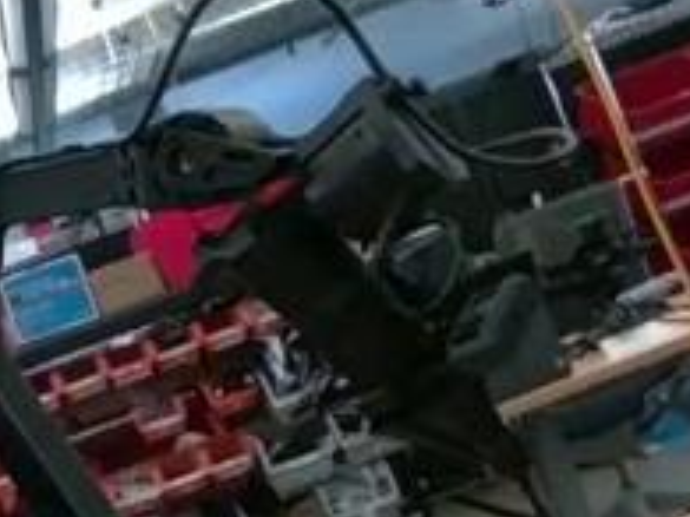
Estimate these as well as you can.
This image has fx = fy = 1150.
Kindly provide the distance between the point at 118,292 and the point at 532,8. Give it in feet.
9.5 feet

What depth does the camera see the point at 203,455 at, in feet?
8.0 feet

How much distance separates the camera from the point at 118,292, in feet?
8.4 feet

Which is more close to camera, the point at 532,8 or the point at 72,320?
the point at 72,320

Taking depth into account, what's the distance between the point at 72,320 and the point at 235,231, in feet?
6.4 feet

Find the distance between the point at 171,398 and the camera. Give it in feet.
8.2 feet

Next: the point at 235,231 or the point at 228,355, which is closer to the camera?
the point at 235,231

